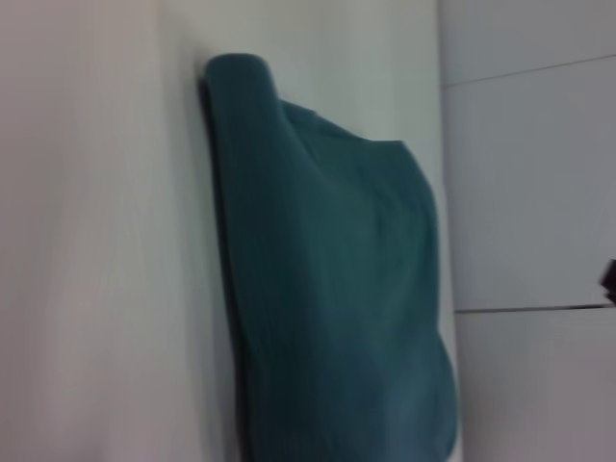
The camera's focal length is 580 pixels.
distance camera the surface at x=591, y=421
Use a full sentence. Relative to the camera, the surface at x=591, y=421 sits at a depth of 0.781m.
What's the z-distance of the surface at x=581, y=205 from the camera? Use a full sentence. The z-distance from the camera to the surface at x=581, y=205 is 0.859m.
What distance separates the surface at x=222, y=60 from the camera? Use a full sentence. Seen from the camera, the surface at x=222, y=60 lies at a depth of 0.241m.
